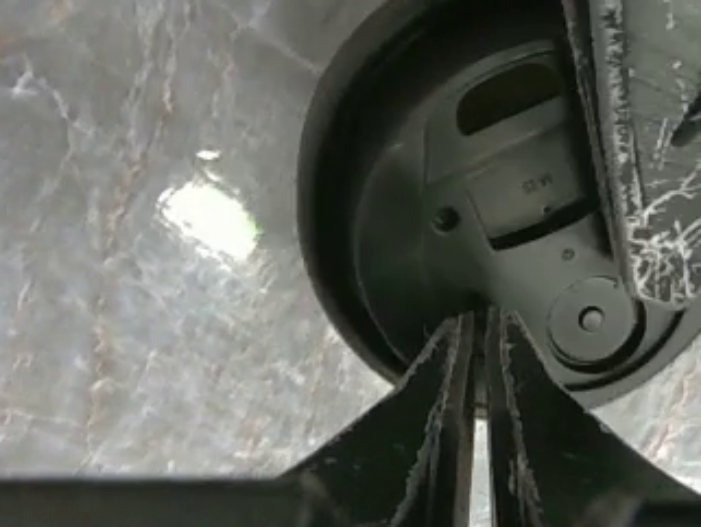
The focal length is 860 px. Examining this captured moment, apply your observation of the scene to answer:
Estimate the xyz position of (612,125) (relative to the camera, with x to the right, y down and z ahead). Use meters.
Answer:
(0.036, -0.019, 0.113)

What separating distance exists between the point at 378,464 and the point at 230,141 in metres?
0.17

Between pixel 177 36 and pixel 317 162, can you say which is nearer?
pixel 317 162

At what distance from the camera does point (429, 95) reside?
136mm

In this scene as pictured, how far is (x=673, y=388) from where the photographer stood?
27.3 centimetres

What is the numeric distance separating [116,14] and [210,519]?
8.47 inches

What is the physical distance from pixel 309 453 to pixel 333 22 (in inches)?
6.59

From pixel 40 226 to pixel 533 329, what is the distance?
0.15 m

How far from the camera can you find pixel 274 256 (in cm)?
25.3

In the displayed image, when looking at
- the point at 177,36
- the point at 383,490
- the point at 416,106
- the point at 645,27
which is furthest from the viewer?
the point at 177,36

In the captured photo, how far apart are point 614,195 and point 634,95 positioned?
0.02 metres

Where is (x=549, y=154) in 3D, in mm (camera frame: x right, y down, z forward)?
(33, -18, 138)

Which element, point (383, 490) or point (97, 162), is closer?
point (383, 490)

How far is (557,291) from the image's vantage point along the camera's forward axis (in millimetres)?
147

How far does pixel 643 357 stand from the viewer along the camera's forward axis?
0.15m

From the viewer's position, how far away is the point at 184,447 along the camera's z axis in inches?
10.63

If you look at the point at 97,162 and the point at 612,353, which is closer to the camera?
the point at 612,353

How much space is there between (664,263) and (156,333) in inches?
6.52

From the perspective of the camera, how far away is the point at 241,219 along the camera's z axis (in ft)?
0.82

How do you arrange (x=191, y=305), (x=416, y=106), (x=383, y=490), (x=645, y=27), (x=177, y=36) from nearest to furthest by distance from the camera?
(x=383, y=490) < (x=645, y=27) < (x=416, y=106) < (x=177, y=36) < (x=191, y=305)

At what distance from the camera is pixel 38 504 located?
3.8 cm

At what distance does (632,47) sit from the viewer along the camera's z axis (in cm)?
10.5

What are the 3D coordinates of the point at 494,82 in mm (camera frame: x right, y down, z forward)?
(23, -29, 135)
